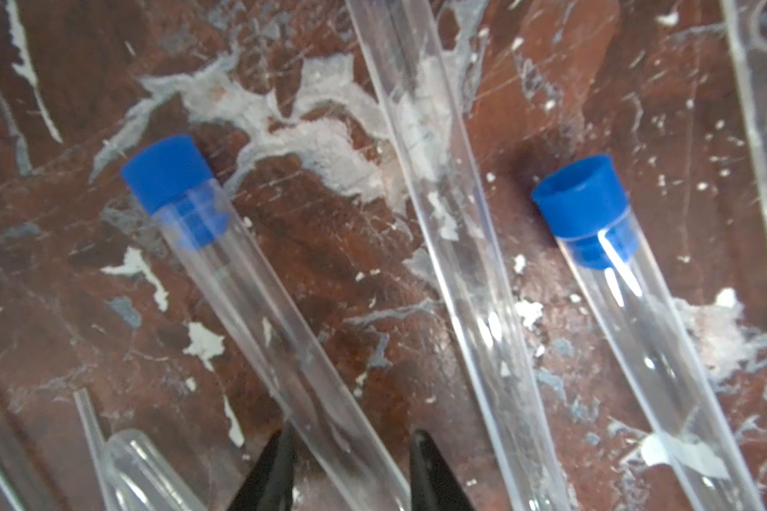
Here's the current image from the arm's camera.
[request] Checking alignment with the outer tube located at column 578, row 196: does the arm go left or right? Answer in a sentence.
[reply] To reach the outer tube located at column 578, row 196, the hand has to go right.
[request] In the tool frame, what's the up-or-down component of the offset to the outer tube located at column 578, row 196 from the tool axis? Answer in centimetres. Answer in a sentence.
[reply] The gripper's vertical error to the outer tube located at column 578, row 196, expressed in its own frame, is 6.0 cm up.
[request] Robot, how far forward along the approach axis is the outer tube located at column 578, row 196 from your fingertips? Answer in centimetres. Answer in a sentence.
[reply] The forward offset of the outer tube located at column 578, row 196 from the gripper's fingertips along the approach axis is 1.1 cm.
